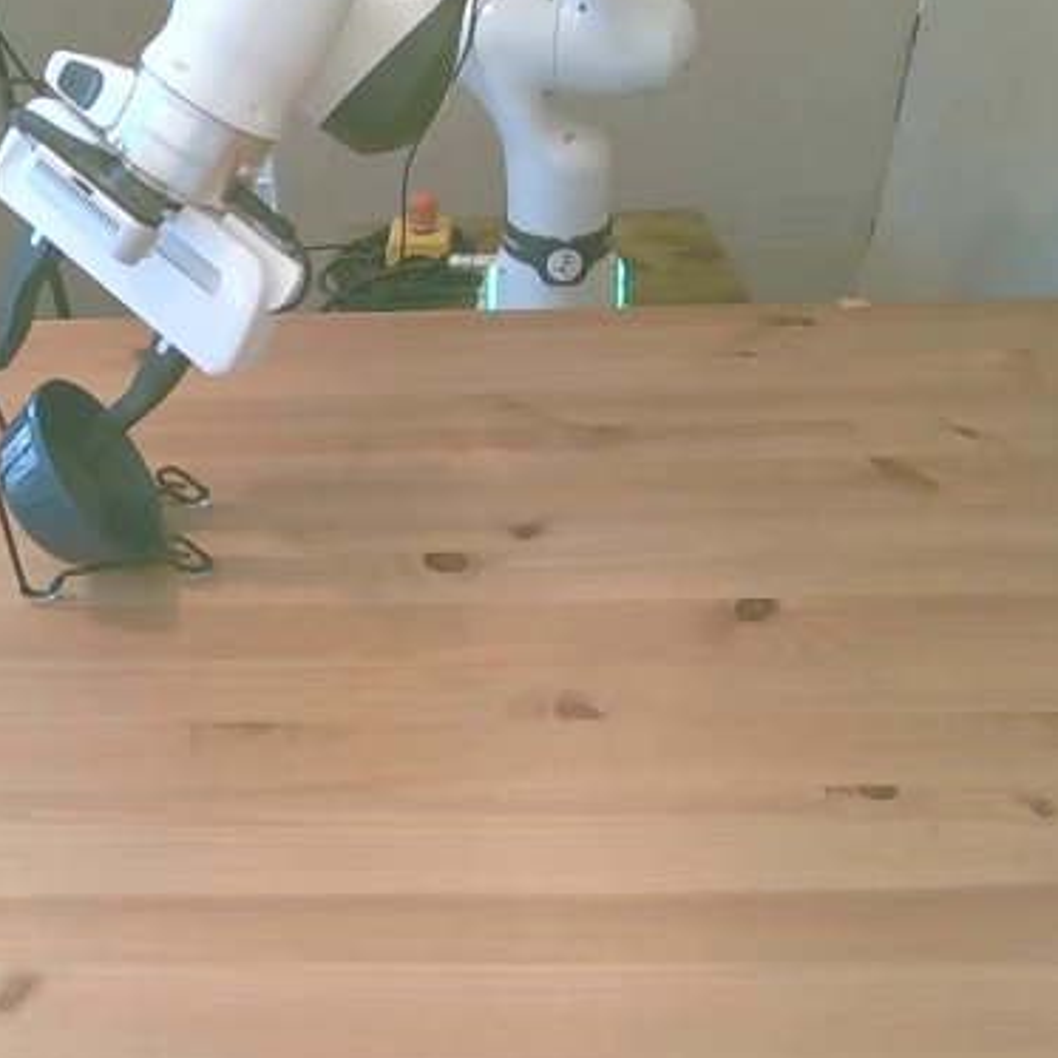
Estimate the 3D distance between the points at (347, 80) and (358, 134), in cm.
3.6
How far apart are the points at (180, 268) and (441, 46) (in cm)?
21.0
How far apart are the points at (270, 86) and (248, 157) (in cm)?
4.1
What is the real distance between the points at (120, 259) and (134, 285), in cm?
1.7
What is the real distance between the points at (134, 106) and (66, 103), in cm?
6.1
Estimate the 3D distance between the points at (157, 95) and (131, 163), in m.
0.039
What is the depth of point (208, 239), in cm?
61.3
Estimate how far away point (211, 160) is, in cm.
59.5
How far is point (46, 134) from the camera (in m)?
0.646
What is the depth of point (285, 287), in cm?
61.5
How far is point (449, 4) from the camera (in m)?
0.692
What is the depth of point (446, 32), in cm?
67.9
